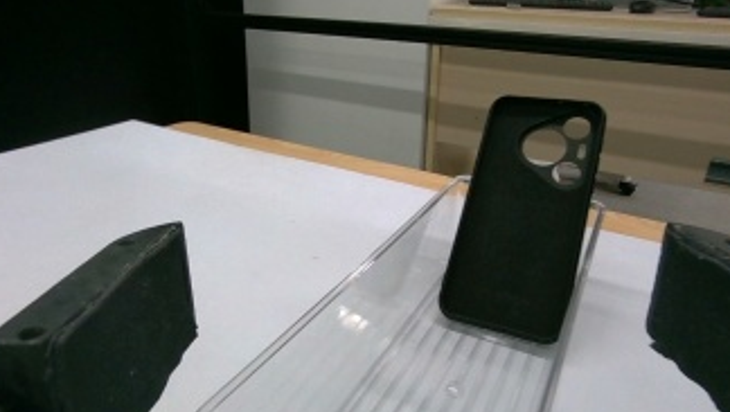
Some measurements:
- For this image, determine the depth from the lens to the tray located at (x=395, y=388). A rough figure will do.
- 26 centimetres
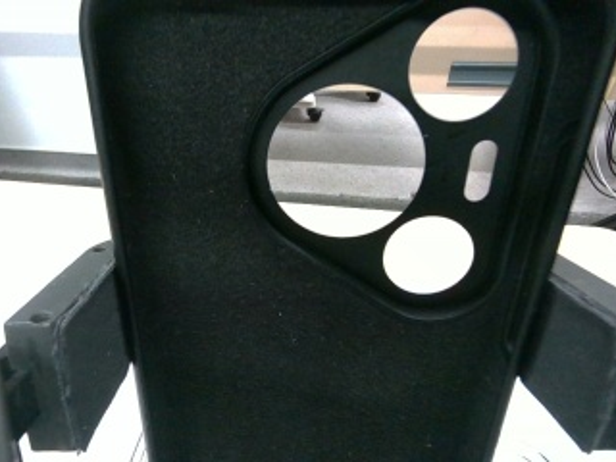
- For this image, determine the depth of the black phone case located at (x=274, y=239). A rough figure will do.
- 7 centimetres
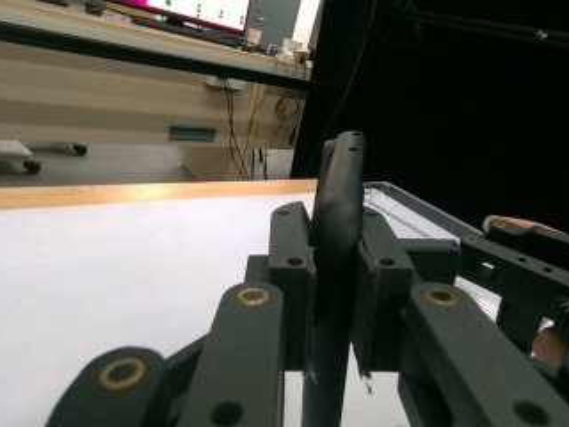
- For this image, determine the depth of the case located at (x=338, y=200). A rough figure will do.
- 10 centimetres
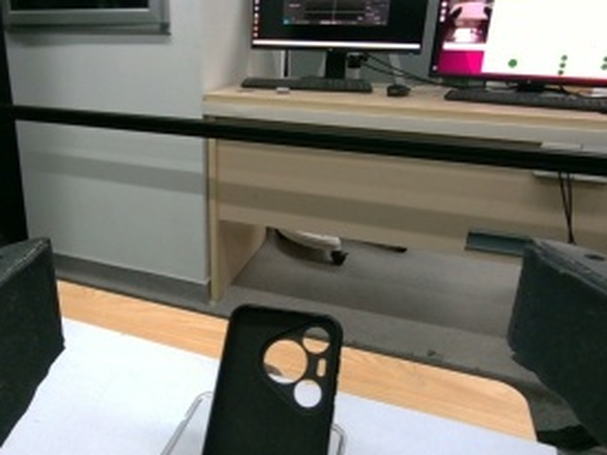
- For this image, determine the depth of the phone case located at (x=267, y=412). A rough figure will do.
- 31 centimetres
